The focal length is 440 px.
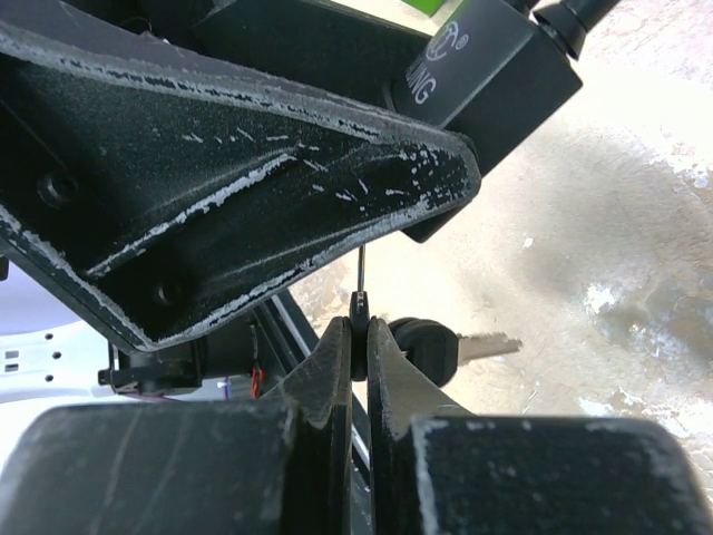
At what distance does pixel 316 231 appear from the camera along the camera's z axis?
0.09 m

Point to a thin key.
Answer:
(360, 273)

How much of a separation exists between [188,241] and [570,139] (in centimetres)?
20.1

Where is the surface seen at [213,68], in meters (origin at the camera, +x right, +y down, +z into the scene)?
(-0.026, -0.035, 0.074)

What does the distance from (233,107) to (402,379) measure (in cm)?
6.1

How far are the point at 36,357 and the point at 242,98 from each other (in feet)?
1.23

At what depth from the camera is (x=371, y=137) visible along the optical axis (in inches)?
3.15

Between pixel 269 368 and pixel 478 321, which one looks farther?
pixel 269 368

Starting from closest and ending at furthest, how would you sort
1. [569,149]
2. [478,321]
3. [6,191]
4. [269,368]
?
1. [6,191]
2. [569,149]
3. [478,321]
4. [269,368]

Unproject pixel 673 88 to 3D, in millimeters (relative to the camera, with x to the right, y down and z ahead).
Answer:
(133, -80, 186)

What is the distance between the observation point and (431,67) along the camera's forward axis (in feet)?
0.31

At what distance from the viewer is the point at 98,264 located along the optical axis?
8.6 cm

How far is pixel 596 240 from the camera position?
0.21 meters

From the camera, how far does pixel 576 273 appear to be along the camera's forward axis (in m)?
0.22

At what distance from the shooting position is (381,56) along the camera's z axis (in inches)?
5.16

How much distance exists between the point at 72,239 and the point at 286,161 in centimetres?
4.5

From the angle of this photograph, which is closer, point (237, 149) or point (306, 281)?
point (237, 149)

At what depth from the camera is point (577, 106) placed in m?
0.22
